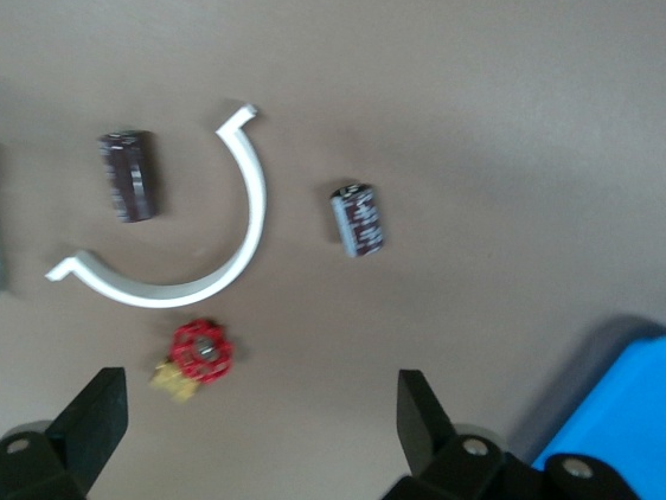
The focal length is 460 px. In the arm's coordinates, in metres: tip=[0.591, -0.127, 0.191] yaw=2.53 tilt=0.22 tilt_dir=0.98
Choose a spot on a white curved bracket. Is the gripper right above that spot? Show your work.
White curved bracket: pixel (135, 293)
Spot straight below the gripper: (275, 223)
Offset right in the picture ≈ -0.110 m
Offset up in the picture ≈ -0.050 m
Picture right, in the arm's axes = (cos(yaw), sin(yaw)) = (cos(2.53), sin(2.53)) = (-0.819, 0.574)
Picture up, in the arm's axes = (-sin(yaw), cos(yaw)) = (-0.574, -0.819)
Move = offset right × picture right + offset up × picture up = -0.110 × (-0.819, 0.574) + (-0.050) × (-0.574, -0.819) = (0.119, -0.022) m
Target = tip + move = (0.591, -0.127) + (0.119, -0.022) = (0.710, -0.149) m
Distance to move = √(0.119² + (-0.022)²) = 0.121 m
Lined up (within 0.02 m)? 0.121 ≥ 0.02, so no
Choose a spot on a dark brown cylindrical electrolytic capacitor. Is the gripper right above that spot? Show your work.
Dark brown cylindrical electrolytic capacitor: pixel (127, 149)
Spot straight below the gripper: (275, 223)
Offset right in the picture ≈ -0.099 m
Offset up in the picture ≈ 0.063 m
Picture right, in the arm's axes = (cos(yaw), sin(yaw)) = (cos(2.53), sin(2.53)) = (-0.819, 0.574)
Picture up, in the arm's axes = (-sin(yaw), cos(yaw)) = (-0.574, -0.819)
Move = offset right × picture right + offset up × picture up = -0.099 × (-0.819, 0.574) + 0.063 × (-0.574, -0.819) = (0.045, -0.108) m
Target = tip + move = (0.591, -0.127) + (0.045, -0.108) = (0.636, -0.235) m
Distance to move = √(0.045² + (-0.108)²) = 0.117 m
Lined up (within 0.02 m)? 0.117 ≥ 0.02, so no
